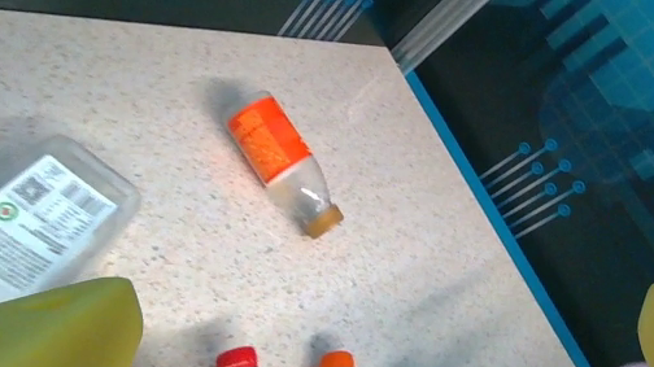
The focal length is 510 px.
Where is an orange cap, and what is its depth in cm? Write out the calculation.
Position in the image: (336, 361)
Edges: (320, 363), (353, 360)
Span in pixels = sqrt((353 - 320)^2 + (363 - 360)^2) = 33 px
Actual span: about 2.9 cm
Distance = focal length * actual span / span in pixels = 510 * 2.9 / 33 = 44.8 cm
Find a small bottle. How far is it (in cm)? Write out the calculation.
Position in the image: (258, 125)
Edges: (244, 99), (325, 231)
Span in pixels = sqrt((325 - 244)^2 + (231 - 99)^2) = 155 px
Actual span: about 15.5 cm
Distance = focal length * actual span / span in pixels = 510 * 15.5 / 155 = 51.0 cm
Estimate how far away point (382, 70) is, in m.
0.826
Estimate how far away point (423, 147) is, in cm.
77.5
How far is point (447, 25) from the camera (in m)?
0.846
